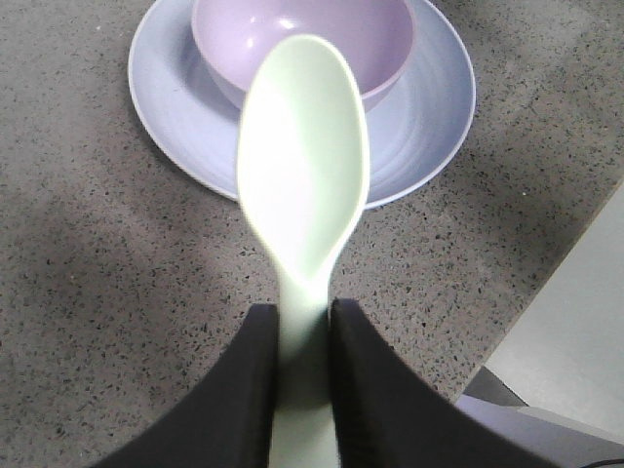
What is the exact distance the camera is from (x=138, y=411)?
0.237 m

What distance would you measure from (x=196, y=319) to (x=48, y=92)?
7.48 inches

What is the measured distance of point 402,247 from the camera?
29.1cm

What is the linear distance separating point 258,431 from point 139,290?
0.209m

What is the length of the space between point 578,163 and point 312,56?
28.5 cm

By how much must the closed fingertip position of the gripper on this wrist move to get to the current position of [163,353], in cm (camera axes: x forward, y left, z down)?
(13.0, 7.1, 4.2)

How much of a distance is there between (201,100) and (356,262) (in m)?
0.148

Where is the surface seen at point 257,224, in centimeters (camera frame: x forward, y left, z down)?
(12.7, 1.1, 0.3)

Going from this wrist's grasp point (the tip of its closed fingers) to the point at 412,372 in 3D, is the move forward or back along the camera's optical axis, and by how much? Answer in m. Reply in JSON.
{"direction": "back", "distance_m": 0.036}

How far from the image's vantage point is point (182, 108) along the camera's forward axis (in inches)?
12.31

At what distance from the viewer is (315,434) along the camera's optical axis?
0.110 meters

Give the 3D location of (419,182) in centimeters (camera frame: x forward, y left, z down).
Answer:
(27.5, -6.8, -1.8)

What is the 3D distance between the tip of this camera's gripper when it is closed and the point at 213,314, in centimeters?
15.1

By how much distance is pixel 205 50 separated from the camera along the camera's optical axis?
272 millimetres

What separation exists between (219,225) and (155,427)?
0.221 meters

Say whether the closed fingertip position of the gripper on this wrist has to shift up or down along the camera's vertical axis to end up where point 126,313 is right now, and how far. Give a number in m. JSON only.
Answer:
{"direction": "down", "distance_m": 0.023}

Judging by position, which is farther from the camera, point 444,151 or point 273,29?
point 273,29

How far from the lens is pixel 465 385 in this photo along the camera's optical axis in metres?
0.257

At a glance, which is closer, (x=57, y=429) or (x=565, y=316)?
(x=57, y=429)

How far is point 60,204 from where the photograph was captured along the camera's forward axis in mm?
286

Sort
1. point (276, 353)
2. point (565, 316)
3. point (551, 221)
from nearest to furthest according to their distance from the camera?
1. point (276, 353)
2. point (551, 221)
3. point (565, 316)

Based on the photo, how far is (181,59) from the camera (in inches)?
13.05

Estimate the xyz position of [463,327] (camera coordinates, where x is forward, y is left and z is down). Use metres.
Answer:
(0.272, -0.092, 0.063)

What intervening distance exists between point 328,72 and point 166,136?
0.638 feet

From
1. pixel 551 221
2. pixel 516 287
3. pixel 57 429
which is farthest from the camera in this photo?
pixel 551 221

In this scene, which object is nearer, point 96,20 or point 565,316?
point 96,20

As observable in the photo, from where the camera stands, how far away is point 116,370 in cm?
24.5
